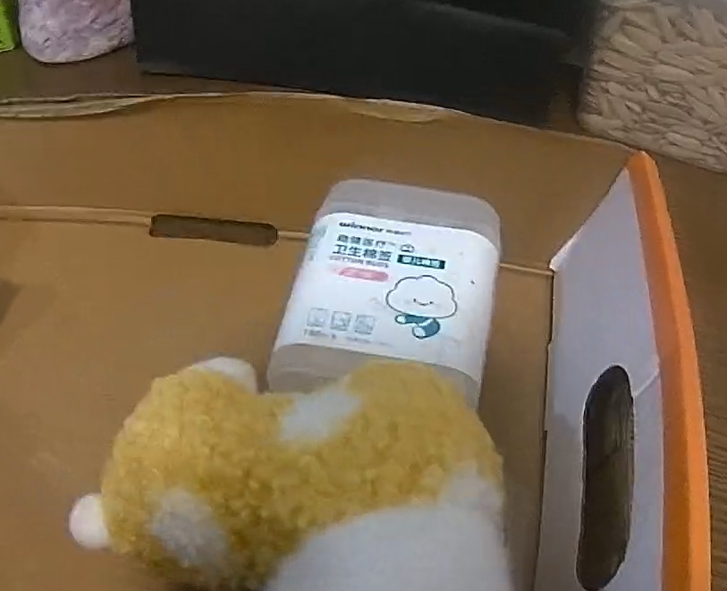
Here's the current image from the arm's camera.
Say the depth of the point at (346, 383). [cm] About 14.3 centimetres
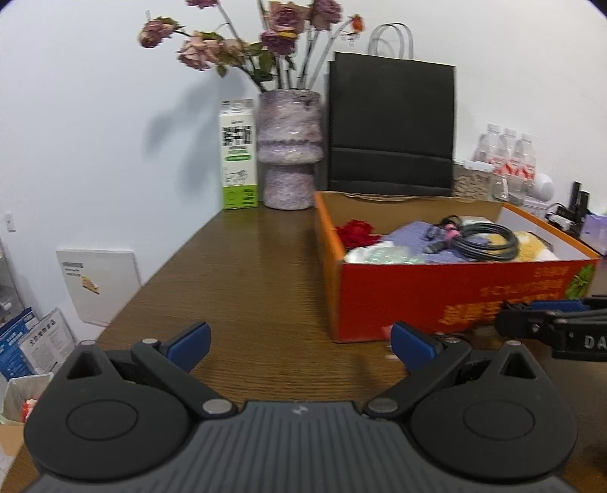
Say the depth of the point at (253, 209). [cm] About 56.9 centimetres
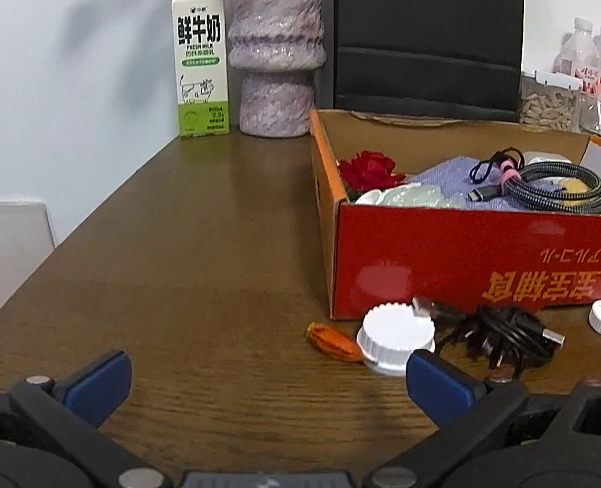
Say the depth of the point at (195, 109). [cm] About 57.5 centimetres
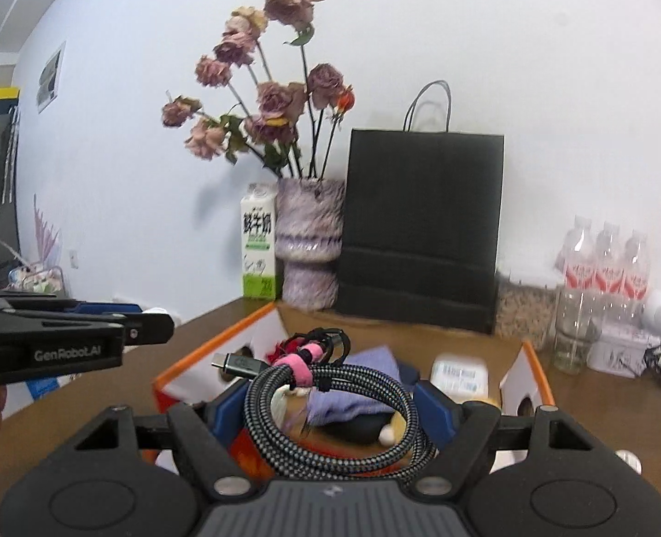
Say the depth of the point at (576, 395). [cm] About 34.2 centimetres
